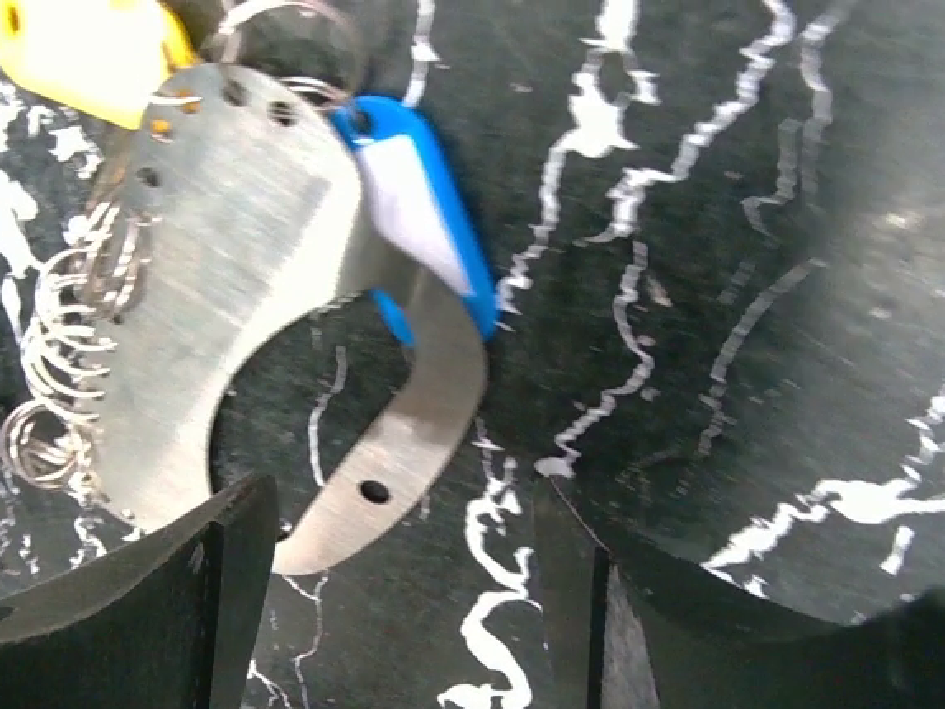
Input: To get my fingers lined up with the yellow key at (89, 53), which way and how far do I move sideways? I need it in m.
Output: 0.054 m left
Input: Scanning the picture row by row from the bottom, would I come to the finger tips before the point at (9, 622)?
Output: no
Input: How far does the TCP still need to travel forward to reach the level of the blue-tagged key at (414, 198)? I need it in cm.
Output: 2.1 cm
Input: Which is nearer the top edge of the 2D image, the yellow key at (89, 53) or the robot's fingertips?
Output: the yellow key at (89, 53)
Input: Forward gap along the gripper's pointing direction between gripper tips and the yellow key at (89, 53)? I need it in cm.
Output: 4.7 cm
